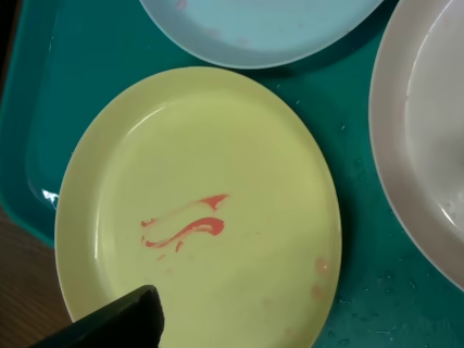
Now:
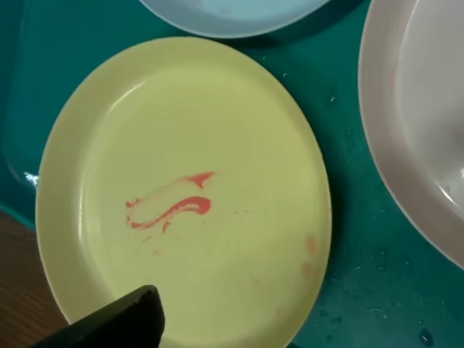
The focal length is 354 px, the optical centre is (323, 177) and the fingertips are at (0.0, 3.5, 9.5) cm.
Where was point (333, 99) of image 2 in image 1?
[343, 127]
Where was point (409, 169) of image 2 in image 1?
[413, 190]
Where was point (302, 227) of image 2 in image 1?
[312, 249]
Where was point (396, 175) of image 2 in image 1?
[400, 195]
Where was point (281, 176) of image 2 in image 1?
[293, 199]
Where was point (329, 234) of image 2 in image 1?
[339, 257]
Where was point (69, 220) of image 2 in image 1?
[86, 238]
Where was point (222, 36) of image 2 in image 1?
[239, 66]
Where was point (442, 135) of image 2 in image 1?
[447, 158]
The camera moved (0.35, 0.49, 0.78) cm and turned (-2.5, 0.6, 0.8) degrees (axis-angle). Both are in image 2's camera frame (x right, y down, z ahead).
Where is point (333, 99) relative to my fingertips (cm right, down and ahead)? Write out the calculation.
In image 1: (343, 127)
Lens distortion: small
Corrected for the turn = (343, 127) rotated by (2.5, -0.6, -0.8) degrees = (339, 111)
Shift in y = 111 - 99 = 12 px
Pixels from centre = 111 - 177 = -66 px
Depth = (focal length * move down - pixels from centre * move ahead) / shift = (354 * 0.49 - (-66) * 0.78) / 12 = (173.46 - (-51.48)) / 12 = 224.94 / 12 = 18.7 cm
Right of the camera = (x - centre x) * depth / focal length = (333 - 323) * 18.7 / 354 = 0.5 cm
Down from the camera = (y - centre y) * depth / focal length = (99 - 177) * 18.7 / 354 = -4.1 cm
Offset = (right, down, depth) - fingertips = (0.5, -4.1, 18.7) - (0.0, 3.5, 9.5) = (0.5, -7.6, 9.2) cm
Would closing now pinch that exact spot? no
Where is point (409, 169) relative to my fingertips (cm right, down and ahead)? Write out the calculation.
In image 1: (413, 190)
Lens distortion: small
Corrected for the turn = (413, 190) rotated by (2.5, -0.6, -0.8) degrees = (409, 173)
Shift in y = 173 - 169 = 4 px, too small to triangulate
Estimated depth ~ 15.8 cm
Right of the camera = (x - centre x) * depth / focal length = (409 - 323) * 15.8 / 354 = 3.8 cm
Down from the camera = (y - centre y) * depth / focal length = (169 - 177) * 15.8 / 354 = -0.4 cm
Offset = (right, down, depth) - fingertips = (3.8, -0.4, 15.8) - (0.0, 3.5, 9.5) = (3.8, -3.9, 6.3) cm
Would closing now pinch that exact spot? no
